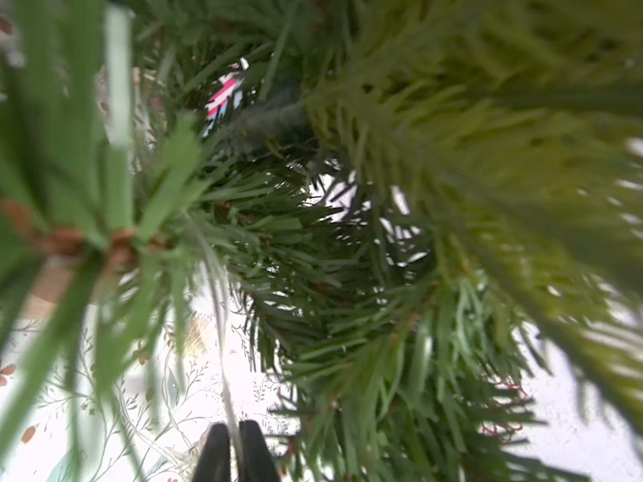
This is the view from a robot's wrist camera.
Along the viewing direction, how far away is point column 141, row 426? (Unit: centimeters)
19.6 cm
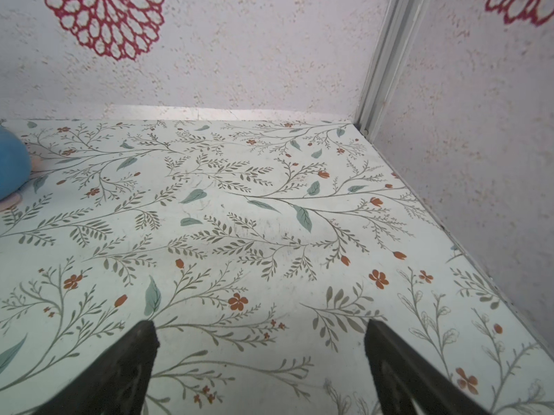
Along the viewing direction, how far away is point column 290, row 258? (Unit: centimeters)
22.3 cm
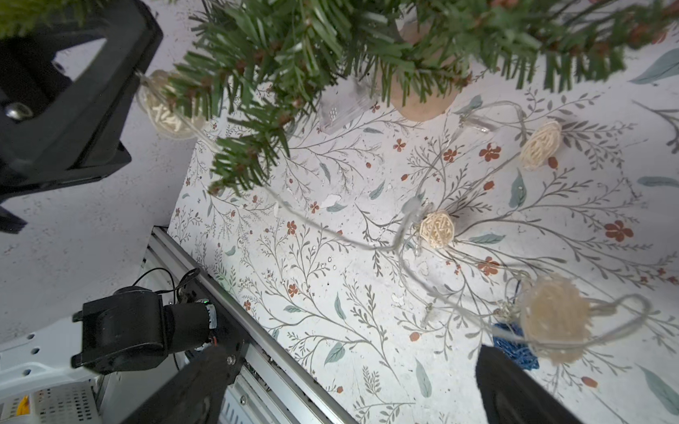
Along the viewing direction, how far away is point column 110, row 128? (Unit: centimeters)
13.4 cm
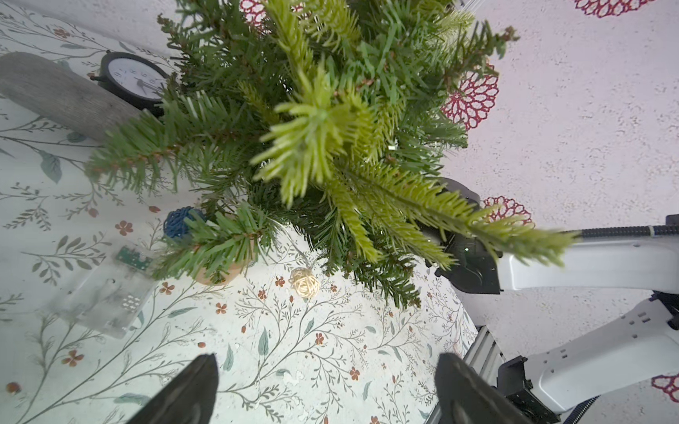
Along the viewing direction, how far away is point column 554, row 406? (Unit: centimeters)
38.7 cm
